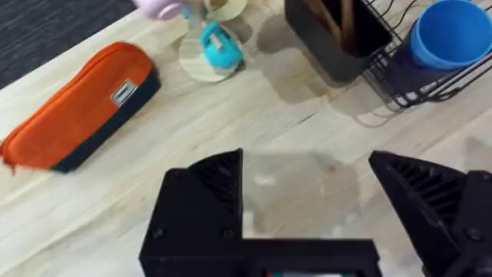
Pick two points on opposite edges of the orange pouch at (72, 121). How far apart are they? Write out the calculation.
Actual span: about 22.6 cm
Edges: (25, 166), (147, 54)
Span in pixels = sqrt((147 - 25)^2 + (166 - 54)^2) = 166 px
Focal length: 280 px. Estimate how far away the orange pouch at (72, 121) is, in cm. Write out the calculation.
Depth = focal length * actual span / span in pixels = 280 * 22.6 / 166 = 38.1 cm
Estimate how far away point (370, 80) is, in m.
0.436
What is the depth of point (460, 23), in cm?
31.7
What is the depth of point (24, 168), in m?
0.441
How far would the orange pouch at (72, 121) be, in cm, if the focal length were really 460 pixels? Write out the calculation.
Depth = focal length * actual span / span in pixels = 460 * 22.6 / 166 = 62.6 cm
